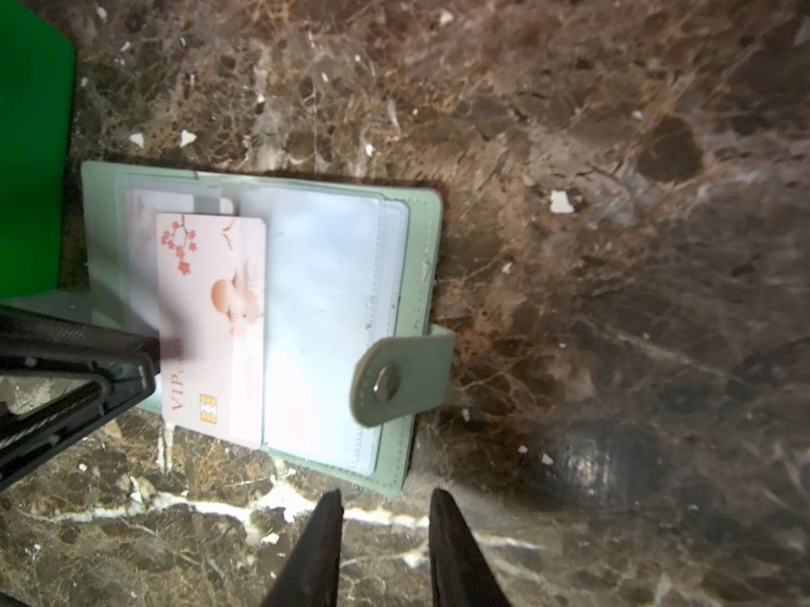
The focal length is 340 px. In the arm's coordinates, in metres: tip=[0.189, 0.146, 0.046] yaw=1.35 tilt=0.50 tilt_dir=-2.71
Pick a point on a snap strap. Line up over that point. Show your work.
Snap strap: at (399, 378)
Spot straight below the gripper: (407, 455)
Gap right in the image ≈ 0.006 m, ignoring height (the point only appears left of the landing spot because of the viewpoint)
Gap up in the image ≈ 0.036 m
Image right, in the arm's axes = (cos(yaw), sin(yaw)) = (cos(1.35), sin(1.35)) = (0.219, 0.976)
Image up, in the arm's axes = (-sin(yaw), cos(yaw)) = (-0.976, 0.219)
Move = gap right × image right + gap up × image up = 0.006 × (0.219, 0.976) + 0.036 × (-0.976, 0.219) = (-0.034, 0.014) m
Goal = tip + move = (0.189, 0.146) + (-0.034, 0.014) = (0.155, 0.160) m
Length of the move = √((-0.034)² + 0.014²) = 0.037 m
Lined up to begin with (within 0.02 m)? 0.037 ≥ 0.02, so no
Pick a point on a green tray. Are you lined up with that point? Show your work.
Green tray: at (5, 157)
Spot straight below the gripper: (407, 455)
Gap right in the image ≈ -0.165 m
Gap up in the image ≈ 0.110 m
Image right, in the arm's axes = (cos(yaw), sin(yaw)) = (cos(1.35), sin(1.35)) = (0.219, 0.976)
Image up, in the arm's axes = (-sin(yaw), cos(yaw)) = (-0.976, 0.219)
Move = gap right × image right + gap up × image up = -0.165 × (0.219, 0.976) + 0.110 × (-0.976, 0.219) = (-0.143, -0.137) m
Goal = tip + move = (0.189, 0.146) + (-0.143, -0.137) = (0.046, 0.009) m
Length of the move = √((-0.143)² + (-0.137)²) = 0.198 m
Lined up (within 0.02 m)? 0.198 ≥ 0.02, so no
